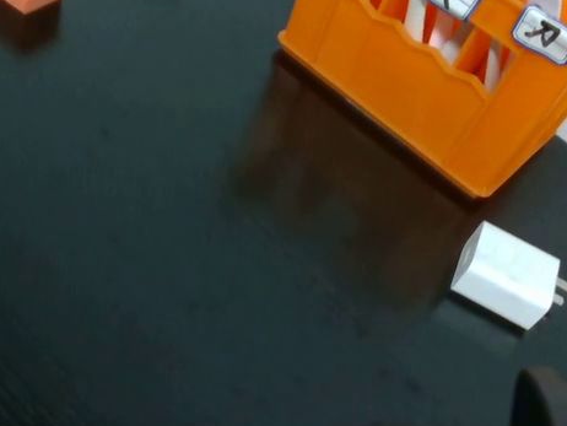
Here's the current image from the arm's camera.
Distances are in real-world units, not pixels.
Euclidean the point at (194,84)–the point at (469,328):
243 mm
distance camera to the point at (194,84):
514 mm
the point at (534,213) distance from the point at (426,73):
135 mm
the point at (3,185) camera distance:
406 mm
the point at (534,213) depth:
549 mm
